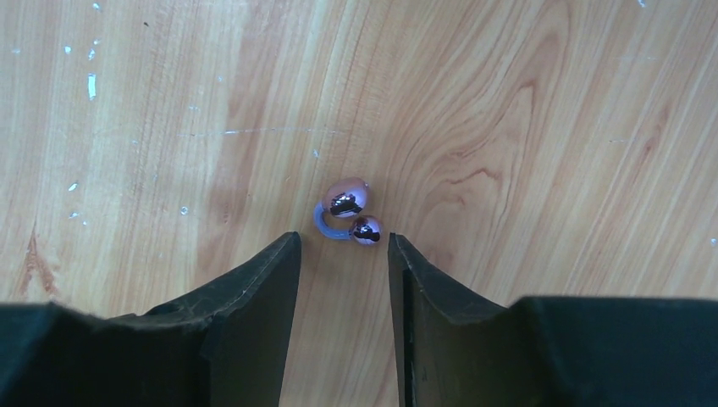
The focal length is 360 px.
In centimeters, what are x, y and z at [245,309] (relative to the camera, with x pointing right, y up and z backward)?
(-2.4, -2.4, -8.0)

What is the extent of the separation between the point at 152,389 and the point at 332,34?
12.6 cm

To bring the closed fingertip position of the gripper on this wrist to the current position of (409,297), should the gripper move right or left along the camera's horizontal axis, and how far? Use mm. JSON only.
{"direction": "right", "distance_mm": 18}

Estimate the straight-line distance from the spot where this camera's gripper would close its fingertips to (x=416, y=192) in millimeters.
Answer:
39

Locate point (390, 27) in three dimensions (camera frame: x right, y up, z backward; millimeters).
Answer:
(14, 67, -139)

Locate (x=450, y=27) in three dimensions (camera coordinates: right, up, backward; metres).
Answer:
(0.037, 0.069, -0.143)

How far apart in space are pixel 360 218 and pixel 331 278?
3.0 cm

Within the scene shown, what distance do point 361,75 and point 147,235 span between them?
105mm

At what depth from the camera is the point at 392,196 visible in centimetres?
15.4

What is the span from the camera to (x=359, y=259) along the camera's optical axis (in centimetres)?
15.8

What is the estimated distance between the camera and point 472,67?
0.15 meters

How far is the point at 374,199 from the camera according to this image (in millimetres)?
153

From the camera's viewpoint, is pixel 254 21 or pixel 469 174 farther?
pixel 469 174

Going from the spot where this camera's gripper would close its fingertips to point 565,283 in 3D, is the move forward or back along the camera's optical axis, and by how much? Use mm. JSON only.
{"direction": "forward", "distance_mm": 27}

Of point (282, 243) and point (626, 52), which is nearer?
point (282, 243)

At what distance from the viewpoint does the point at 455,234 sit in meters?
0.16

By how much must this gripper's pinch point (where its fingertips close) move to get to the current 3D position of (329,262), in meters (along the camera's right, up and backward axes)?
(-0.005, -0.008, -0.007)

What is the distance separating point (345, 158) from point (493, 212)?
0.07 meters

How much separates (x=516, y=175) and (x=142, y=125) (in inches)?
6.04

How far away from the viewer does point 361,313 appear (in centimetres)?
16.4

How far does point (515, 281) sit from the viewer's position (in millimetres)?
172

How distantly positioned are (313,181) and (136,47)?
79 mm

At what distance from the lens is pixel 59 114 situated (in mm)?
129

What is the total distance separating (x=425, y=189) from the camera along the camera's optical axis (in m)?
0.16
